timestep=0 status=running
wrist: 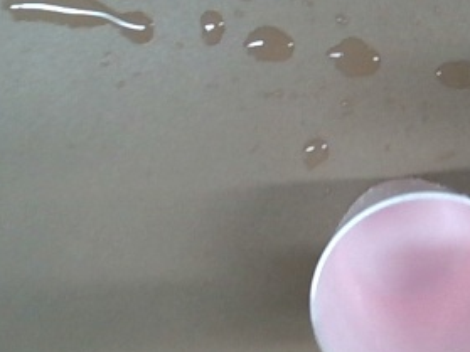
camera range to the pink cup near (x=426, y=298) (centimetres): 28.0
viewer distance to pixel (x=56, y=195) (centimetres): 31.1
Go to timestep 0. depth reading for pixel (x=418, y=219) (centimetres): 28.2
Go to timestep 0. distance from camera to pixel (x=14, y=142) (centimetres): 30.9
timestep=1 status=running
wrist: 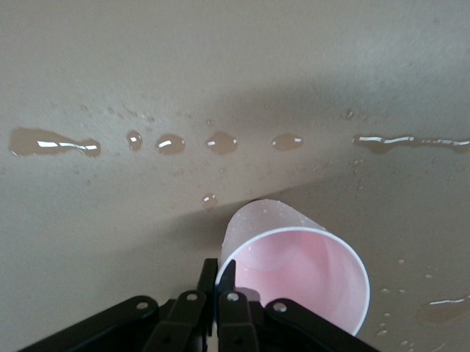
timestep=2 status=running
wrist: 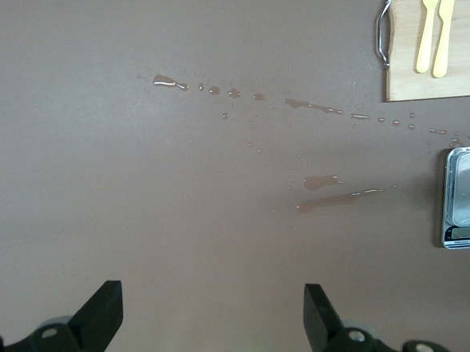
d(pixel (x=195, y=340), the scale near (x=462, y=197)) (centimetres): 61.6
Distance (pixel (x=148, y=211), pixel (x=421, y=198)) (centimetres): 54.9
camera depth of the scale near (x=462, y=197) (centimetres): 57.7
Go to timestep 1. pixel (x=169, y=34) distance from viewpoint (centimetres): 18.8
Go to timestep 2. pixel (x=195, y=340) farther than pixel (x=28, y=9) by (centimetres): 12.0
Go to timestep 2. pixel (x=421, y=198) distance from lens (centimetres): 61.6
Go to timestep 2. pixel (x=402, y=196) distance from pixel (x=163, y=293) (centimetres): 53.2
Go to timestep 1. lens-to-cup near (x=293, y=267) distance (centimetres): 21.5
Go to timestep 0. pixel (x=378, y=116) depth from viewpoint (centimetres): 28.1
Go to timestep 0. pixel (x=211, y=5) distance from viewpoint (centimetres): 28.4
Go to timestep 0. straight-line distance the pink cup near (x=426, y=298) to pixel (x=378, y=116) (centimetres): 8.4
